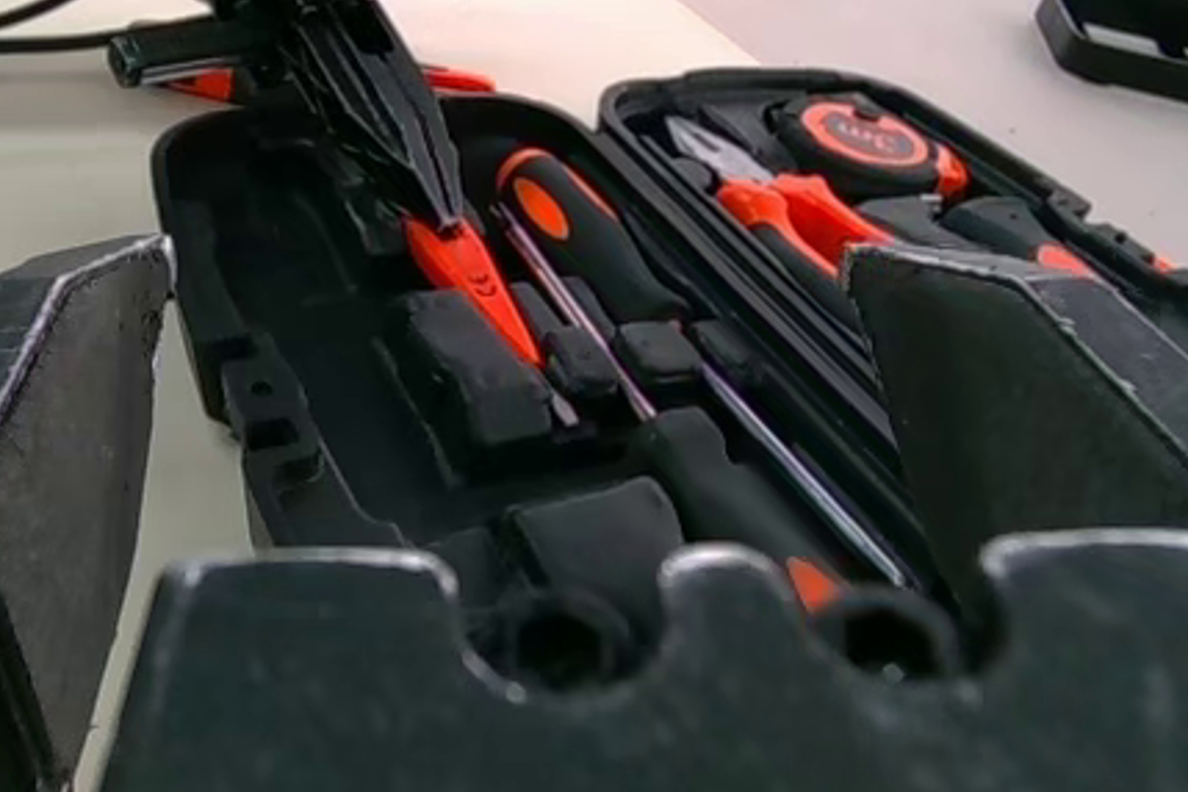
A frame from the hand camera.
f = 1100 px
### The handle at pixel (x=577, y=231) — how wide is it in reality? (Unit: metres)
0.023 m.

### If I'm looking through this camera, how far away is the handle at pixel (x=577, y=231)? (Unit: metres)
0.307 m.

